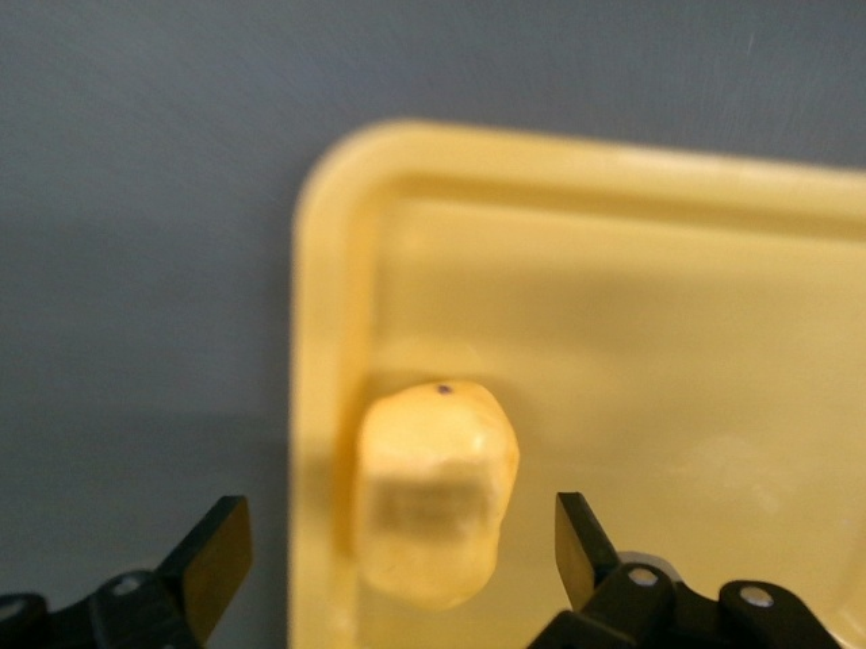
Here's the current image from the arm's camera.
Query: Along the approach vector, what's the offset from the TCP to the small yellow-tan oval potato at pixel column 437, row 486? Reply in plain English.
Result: The forward offset of the small yellow-tan oval potato at pixel column 437, row 486 from the gripper's fingertips along the gripper's axis is 1.4cm.
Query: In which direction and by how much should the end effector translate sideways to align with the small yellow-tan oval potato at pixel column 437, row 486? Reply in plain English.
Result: I need to move sideways to line up with the small yellow-tan oval potato at pixel column 437, row 486, and the move is 1.0cm right.
